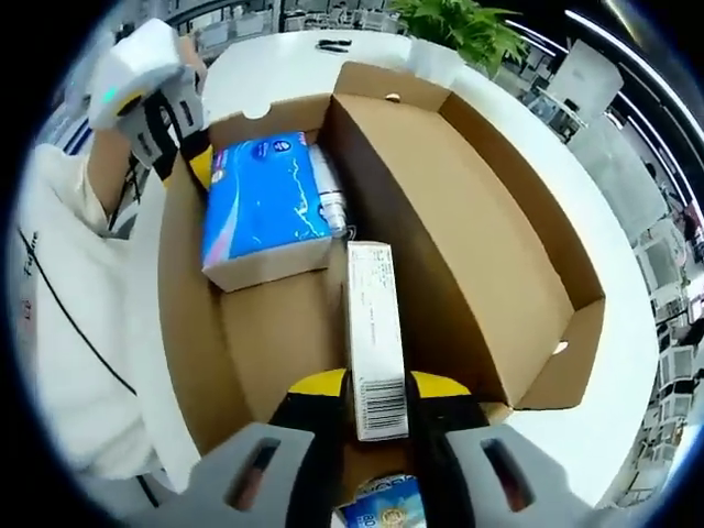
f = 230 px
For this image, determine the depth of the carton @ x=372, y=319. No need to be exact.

13 cm

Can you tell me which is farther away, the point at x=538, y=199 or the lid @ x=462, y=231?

the point at x=538, y=199

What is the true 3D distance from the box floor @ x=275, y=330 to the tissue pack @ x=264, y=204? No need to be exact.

10 cm

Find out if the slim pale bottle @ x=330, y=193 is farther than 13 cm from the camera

yes

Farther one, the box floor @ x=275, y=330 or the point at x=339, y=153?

the point at x=339, y=153

